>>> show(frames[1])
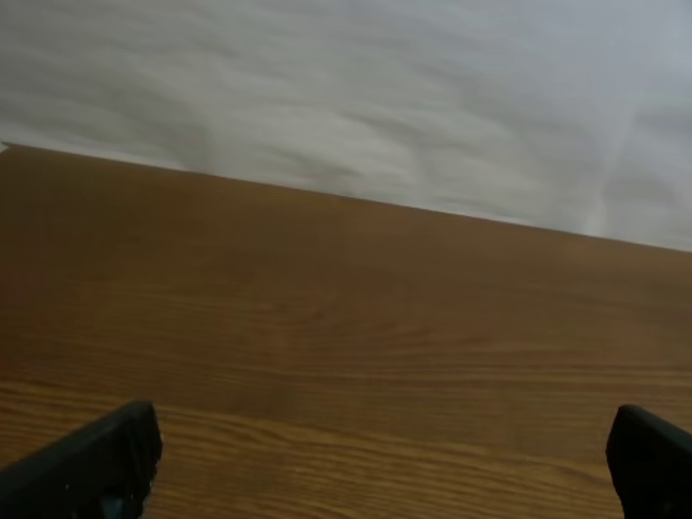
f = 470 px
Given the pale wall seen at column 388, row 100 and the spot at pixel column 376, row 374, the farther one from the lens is the pale wall seen at column 388, row 100.
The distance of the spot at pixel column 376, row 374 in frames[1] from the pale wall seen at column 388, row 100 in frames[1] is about 36.5 centimeters.
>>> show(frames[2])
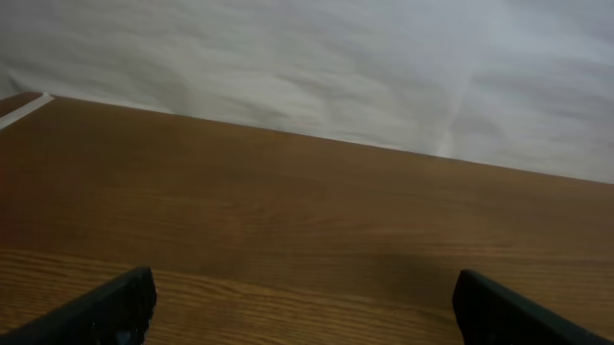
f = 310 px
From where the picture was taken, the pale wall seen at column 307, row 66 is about 58.2 centimeters away.
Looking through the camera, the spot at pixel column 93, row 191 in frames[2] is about 39.1 centimeters away.
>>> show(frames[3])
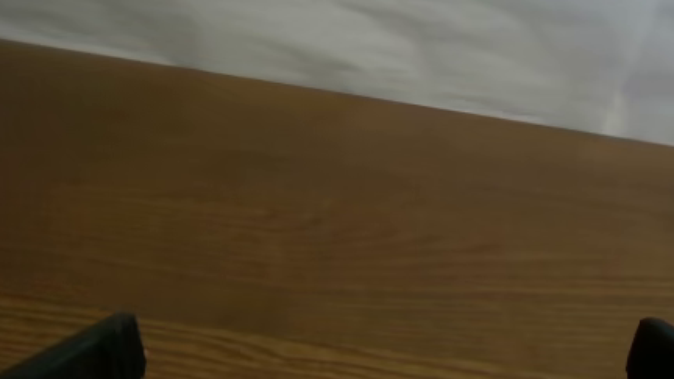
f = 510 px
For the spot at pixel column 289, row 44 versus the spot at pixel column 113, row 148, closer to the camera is the spot at pixel column 113, row 148.
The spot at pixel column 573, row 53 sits 57.4 centimeters from the camera.
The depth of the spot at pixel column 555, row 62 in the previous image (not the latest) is 54.8 centimeters.
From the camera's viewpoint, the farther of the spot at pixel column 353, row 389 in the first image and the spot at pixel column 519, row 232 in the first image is the spot at pixel column 519, row 232 in the first image.
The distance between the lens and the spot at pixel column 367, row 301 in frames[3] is 34.4 centimeters.
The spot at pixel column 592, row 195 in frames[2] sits 59.2 centimeters from the camera.
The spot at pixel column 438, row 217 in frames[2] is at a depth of 45.1 centimeters.
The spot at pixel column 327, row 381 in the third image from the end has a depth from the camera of 34.2 centimeters.
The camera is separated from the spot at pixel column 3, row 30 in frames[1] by 59.2 centimeters.
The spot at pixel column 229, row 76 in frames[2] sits 59.7 centimeters from the camera.
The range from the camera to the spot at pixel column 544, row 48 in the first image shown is 52.6 centimeters.
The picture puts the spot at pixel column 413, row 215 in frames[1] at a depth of 61.7 centimeters.
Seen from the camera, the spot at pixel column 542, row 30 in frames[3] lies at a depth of 56.6 centimeters.
